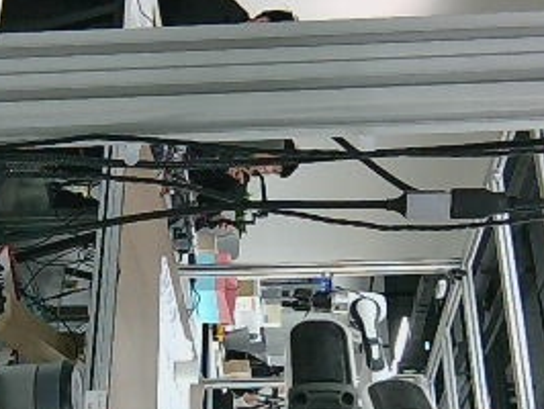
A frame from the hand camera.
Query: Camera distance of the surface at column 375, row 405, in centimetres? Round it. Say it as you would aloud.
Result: Twenty-six centimetres
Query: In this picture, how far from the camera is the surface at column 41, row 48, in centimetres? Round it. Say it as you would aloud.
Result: Fifty-three centimetres
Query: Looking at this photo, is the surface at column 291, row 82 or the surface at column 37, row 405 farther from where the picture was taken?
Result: The surface at column 37, row 405
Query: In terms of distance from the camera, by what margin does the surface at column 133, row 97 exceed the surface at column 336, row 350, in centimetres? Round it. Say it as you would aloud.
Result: Twenty-seven centimetres
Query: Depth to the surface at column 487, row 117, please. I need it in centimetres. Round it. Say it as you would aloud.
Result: Fifty-two centimetres
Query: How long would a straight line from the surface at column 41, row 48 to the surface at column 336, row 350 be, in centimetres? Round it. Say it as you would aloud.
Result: Thirty-five centimetres
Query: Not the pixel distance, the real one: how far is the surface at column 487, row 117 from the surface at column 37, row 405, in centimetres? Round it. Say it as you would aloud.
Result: Fifty-nine centimetres
